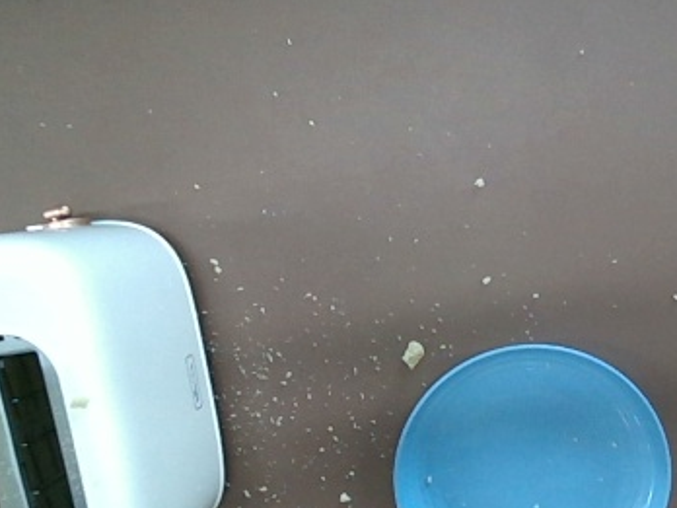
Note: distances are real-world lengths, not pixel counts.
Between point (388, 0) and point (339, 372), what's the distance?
0.263 metres
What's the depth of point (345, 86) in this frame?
0.538 metres
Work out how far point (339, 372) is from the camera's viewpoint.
0.555 metres
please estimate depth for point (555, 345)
0.529 metres
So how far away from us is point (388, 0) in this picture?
0.529 metres
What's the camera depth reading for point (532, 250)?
0.527 metres
